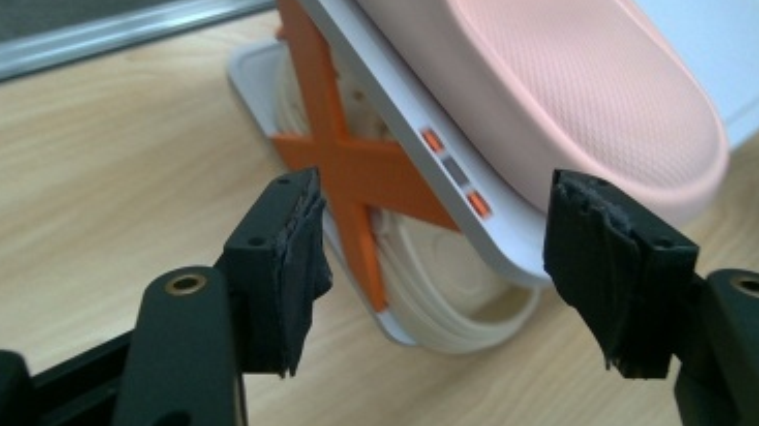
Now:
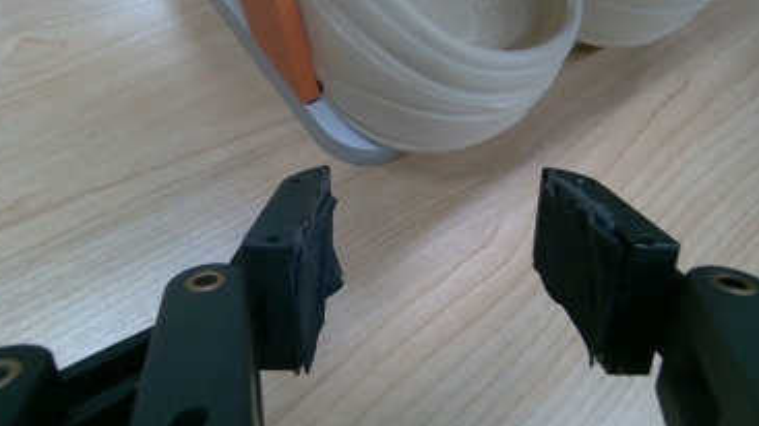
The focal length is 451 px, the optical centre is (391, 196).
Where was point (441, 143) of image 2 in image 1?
[455, 352]
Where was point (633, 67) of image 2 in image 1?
hidden
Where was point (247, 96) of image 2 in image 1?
[340, 298]
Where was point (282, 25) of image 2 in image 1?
[369, 280]
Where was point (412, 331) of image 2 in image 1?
out of view
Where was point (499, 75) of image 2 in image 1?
[487, 335]
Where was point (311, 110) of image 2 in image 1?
[380, 317]
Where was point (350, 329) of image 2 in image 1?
out of view
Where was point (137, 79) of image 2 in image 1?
hidden
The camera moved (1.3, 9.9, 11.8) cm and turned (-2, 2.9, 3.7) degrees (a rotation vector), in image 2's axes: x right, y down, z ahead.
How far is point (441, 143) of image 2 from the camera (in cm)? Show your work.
Same point in image 1: (455, 352)
Lens distortion: small
Corrected for the turn = (455, 352) rotated by (2, -2.9, -3.7) degrees = (441, 330)
Shift in y = 330 - 143 = 187 px
Pixels from centre = 330 - 196 = 134 px
Depth = (focal length * move down - pixels from centre * move ahead) / shift = (451 * 9.9 - 134 * 11.8) / 187 = (4464.9 - 1581.2) / 187 = 2883.7 / 187 = 15.4 cm
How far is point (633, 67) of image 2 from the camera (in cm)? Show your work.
Same point in image 1: hidden, so can't triangulate
Depth by eye ≈ 24.1 cm
